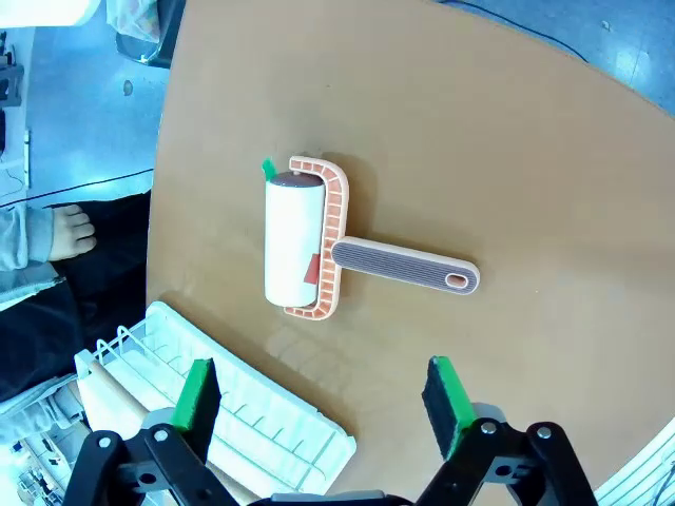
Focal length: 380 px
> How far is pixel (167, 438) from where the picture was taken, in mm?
87 millimetres
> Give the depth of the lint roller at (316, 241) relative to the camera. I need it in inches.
11.4 inches
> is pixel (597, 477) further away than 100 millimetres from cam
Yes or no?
yes
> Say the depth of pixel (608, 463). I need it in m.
0.287 metres
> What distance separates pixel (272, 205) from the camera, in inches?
10.9 inches
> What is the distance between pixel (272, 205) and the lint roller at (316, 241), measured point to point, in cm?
4.4 centimetres
